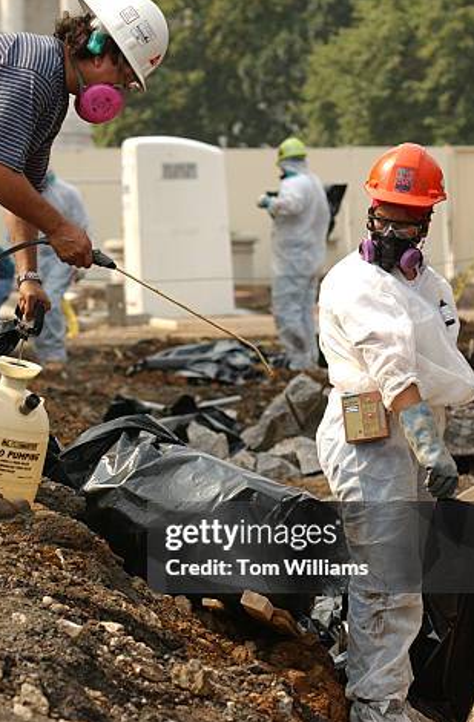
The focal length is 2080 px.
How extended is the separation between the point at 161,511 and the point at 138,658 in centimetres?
138

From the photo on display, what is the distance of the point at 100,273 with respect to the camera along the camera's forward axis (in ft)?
105

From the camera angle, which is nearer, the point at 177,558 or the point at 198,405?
the point at 177,558

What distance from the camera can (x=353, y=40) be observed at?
52.6 m

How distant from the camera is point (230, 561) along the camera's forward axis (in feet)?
22.3

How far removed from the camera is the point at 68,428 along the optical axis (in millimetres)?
11920

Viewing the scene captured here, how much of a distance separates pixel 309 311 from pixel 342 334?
456 inches

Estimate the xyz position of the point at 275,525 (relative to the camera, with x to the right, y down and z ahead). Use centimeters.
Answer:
(12, 53, 678)

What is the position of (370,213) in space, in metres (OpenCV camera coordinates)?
(0.42, -0.46, 6.54)

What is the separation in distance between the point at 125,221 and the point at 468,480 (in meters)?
17.9

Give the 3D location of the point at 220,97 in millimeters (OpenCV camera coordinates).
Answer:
(-476, -7440, 58830)

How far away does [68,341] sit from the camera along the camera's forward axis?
2268 centimetres

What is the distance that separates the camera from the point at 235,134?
61.2 meters

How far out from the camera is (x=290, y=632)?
22.5 feet

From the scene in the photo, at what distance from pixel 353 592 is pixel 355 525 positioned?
0.77ft

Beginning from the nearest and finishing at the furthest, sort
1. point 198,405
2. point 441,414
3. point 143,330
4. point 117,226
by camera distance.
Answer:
point 441,414, point 198,405, point 143,330, point 117,226

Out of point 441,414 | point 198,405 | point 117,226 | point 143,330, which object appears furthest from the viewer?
point 117,226

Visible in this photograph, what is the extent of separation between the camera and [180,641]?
246 inches

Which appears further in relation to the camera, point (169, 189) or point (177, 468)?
point (169, 189)

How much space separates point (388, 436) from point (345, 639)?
1.26m

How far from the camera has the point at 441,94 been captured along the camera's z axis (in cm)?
5072

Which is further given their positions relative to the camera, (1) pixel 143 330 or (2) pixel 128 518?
(1) pixel 143 330

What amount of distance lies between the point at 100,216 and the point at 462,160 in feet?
20.9
